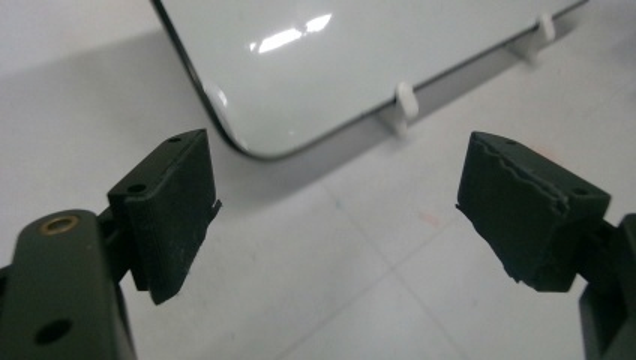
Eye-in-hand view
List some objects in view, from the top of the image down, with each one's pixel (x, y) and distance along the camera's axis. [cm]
white plastic clip: [528, 47], 29.1 cm
white glossy panel: [278, 77], 17.5 cm
white plastic clip: [407, 104], 21.0 cm

